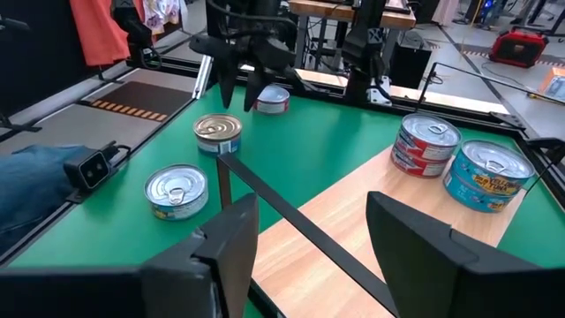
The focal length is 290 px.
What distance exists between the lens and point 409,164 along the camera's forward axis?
439 millimetres

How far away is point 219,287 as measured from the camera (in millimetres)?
65

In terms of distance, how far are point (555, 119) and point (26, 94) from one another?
410.4cm

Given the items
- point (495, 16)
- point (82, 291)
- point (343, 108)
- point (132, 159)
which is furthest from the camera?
point (495, 16)

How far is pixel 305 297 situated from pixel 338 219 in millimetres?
112

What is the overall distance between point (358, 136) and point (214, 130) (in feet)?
0.983

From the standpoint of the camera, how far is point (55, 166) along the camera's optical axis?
444 mm

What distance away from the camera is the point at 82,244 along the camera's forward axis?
0.359 metres

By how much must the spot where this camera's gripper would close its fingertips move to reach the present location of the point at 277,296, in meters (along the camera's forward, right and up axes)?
(0.170, -0.013, -0.113)

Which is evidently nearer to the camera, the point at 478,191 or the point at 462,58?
the point at 478,191

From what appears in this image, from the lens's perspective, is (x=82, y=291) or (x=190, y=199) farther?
(x=190, y=199)

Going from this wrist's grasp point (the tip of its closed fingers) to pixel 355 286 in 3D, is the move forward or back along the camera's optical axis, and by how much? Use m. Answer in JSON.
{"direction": "forward", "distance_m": 0.182}

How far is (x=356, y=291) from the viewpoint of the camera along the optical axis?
28.7 cm

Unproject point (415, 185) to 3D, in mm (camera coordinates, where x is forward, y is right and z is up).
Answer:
(426, 201, -37)

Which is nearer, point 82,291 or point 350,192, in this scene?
point 82,291

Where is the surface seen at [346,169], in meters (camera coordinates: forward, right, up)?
(0.517, 0.119, -0.016)

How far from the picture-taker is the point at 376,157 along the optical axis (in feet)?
1.565

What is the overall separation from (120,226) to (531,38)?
14.420 feet

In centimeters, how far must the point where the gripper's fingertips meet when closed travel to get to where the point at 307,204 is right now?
27.5

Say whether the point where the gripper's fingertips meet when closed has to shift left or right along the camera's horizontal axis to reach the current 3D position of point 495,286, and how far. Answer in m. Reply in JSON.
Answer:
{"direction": "right", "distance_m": 0.027}

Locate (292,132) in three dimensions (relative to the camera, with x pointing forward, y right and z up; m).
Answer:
(0.604, 0.027, 0.057)

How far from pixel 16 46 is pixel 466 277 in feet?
7.882

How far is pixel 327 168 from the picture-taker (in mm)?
517

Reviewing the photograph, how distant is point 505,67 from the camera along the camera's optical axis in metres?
3.453

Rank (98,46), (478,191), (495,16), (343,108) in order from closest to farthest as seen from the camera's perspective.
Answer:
1. (478,191)
2. (343,108)
3. (98,46)
4. (495,16)

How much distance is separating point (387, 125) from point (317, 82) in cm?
23.0

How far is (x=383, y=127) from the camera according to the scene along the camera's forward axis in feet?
2.122
